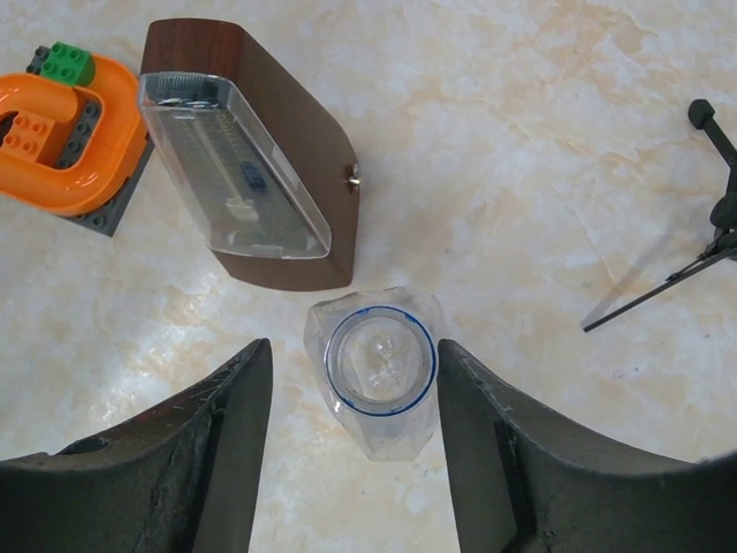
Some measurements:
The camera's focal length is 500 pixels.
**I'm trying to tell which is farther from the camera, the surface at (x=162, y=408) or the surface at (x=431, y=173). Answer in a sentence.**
The surface at (x=431, y=173) is the farther one.

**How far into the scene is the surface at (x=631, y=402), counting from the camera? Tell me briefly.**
Close to 33.7 centimeters.

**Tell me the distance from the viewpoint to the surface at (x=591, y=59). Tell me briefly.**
About 38.6 centimeters.

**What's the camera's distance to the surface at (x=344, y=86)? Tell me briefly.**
About 39.5 centimeters from the camera.

